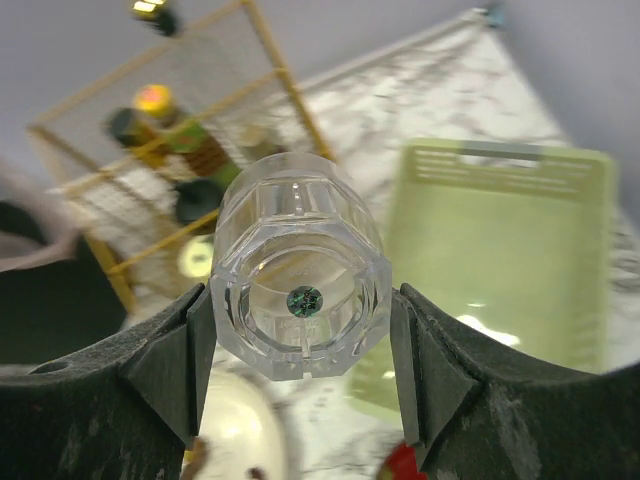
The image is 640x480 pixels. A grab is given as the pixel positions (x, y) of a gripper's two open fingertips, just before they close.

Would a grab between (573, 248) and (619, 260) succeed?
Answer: Yes

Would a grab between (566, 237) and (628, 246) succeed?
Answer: Yes

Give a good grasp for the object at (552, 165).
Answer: [[576, 205], [620, 197]]

